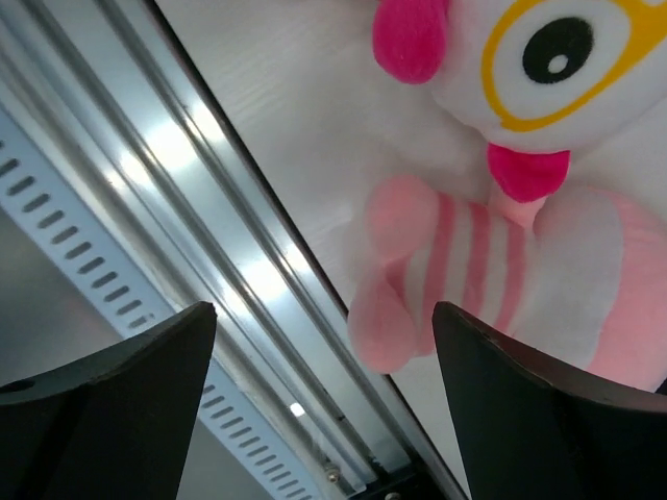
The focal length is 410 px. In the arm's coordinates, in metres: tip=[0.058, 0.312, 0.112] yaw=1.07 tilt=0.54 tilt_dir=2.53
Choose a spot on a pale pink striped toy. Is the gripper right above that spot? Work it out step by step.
Pale pink striped toy: at (469, 271)
Going straight down, the gripper lands at: (314, 232)
Error right in the image: about 0.072 m
Error up in the image: about -0.004 m
Image right, in the arm's axes = (cos(yaw), sin(yaw)) = (cos(1.07), sin(1.07)) = (0.480, 0.877)
Image up, in the arm's axes = (-sin(yaw), cos(yaw)) = (-0.877, 0.480)
Move = error right * image right + error up * image up = 0.072 * (0.480, 0.877) + (-0.004) * (-0.877, 0.480) = (0.038, 0.061) m
Target = tip + move = (0.058, 0.312) + (0.038, 0.061) = (0.096, 0.373) m
Distance to move = sqrt(0.038^2 + 0.061^2) = 0.072 m
Lined up (within 0.02 m)? 0.072 >= 0.02, so no
